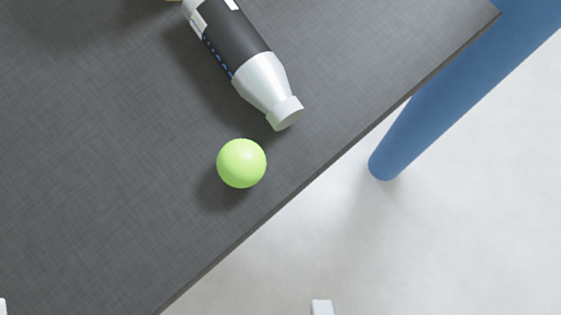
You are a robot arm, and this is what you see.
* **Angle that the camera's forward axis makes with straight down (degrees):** 14°
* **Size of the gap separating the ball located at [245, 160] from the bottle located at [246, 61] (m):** 0.019 m
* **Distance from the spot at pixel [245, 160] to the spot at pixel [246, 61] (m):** 0.081 m
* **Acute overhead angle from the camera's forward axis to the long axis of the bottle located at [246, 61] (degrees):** 32°
